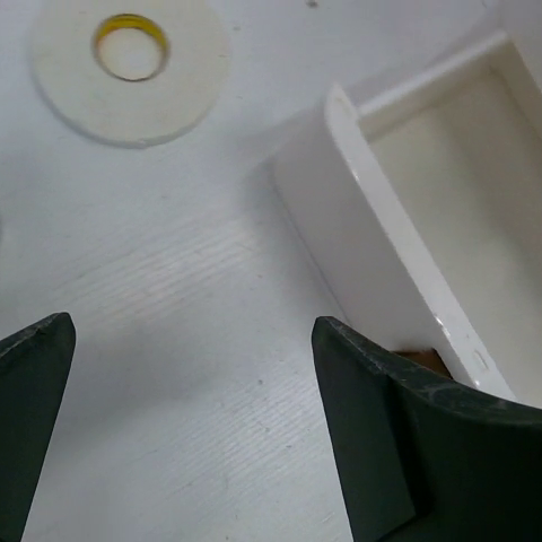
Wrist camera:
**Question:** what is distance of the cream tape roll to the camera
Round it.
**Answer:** Close to 25 centimetres.

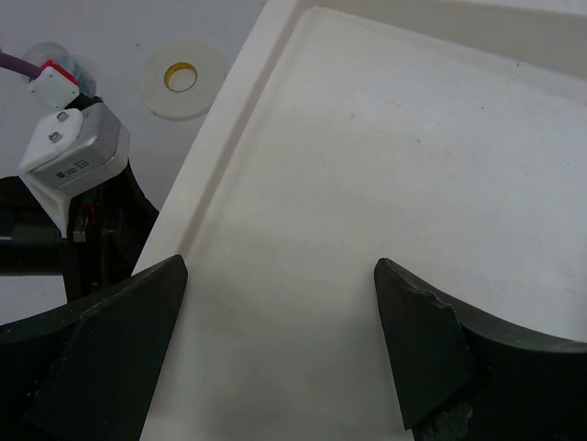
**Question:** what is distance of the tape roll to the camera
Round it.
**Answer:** Close to 45 centimetres.

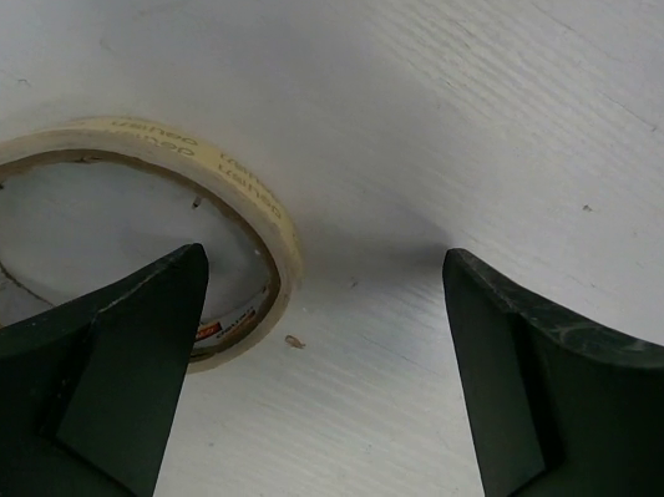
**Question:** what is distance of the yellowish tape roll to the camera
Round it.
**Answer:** Close to 13 centimetres.

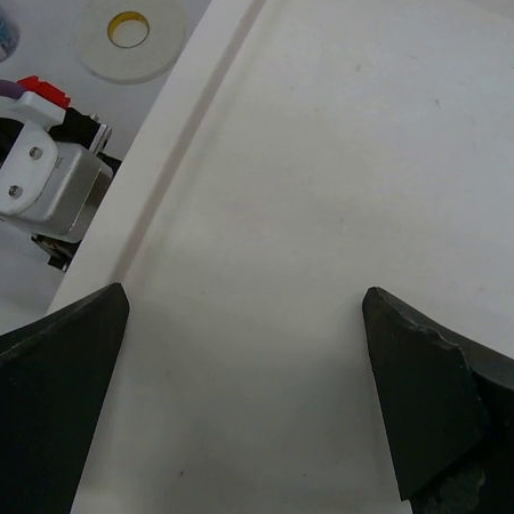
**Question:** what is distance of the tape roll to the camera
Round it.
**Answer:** Close to 44 centimetres.

